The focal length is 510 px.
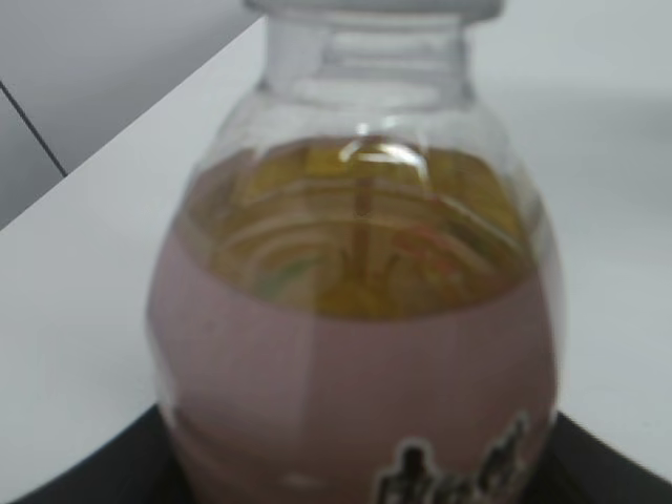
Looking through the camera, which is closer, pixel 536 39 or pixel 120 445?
pixel 120 445

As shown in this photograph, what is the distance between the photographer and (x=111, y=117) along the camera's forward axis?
22.23 inches

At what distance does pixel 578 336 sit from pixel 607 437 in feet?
0.17

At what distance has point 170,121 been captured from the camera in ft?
1.62

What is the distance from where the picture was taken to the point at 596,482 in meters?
0.07

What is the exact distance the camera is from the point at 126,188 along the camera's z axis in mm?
419

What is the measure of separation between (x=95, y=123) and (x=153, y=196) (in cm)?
20.5

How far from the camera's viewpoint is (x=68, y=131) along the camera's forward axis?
0.53 metres

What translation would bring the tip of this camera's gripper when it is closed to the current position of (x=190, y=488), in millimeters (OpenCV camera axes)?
(-27, 6, -34)

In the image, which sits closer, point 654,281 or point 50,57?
point 654,281

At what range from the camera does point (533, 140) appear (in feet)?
1.21

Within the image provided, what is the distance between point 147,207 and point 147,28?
0.937ft

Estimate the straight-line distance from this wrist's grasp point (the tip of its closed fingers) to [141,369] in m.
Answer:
0.20

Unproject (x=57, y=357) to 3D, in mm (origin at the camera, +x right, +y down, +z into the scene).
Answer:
(-158, 70, 296)

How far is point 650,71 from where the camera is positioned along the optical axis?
1.329 feet

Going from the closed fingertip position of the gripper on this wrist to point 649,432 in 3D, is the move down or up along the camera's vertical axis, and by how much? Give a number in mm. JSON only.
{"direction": "down", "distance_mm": 46}

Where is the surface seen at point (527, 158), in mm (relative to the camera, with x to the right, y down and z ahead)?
(132, -53, 356)

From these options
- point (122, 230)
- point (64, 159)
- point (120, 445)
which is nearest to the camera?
point (120, 445)

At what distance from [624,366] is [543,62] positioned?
0.972 ft

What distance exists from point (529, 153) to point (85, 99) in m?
0.44

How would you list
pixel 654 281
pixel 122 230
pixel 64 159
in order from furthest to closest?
pixel 64 159, pixel 122 230, pixel 654 281

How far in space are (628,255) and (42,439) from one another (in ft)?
1.04

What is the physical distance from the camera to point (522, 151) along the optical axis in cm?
36.2

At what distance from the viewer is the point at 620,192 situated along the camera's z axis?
0.32m

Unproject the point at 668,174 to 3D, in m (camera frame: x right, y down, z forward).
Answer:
(0.205, -0.037, 0.322)

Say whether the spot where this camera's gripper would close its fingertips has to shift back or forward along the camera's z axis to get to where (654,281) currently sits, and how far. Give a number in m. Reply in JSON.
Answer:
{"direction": "forward", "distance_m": 0.146}

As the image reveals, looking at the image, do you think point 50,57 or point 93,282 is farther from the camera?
point 50,57
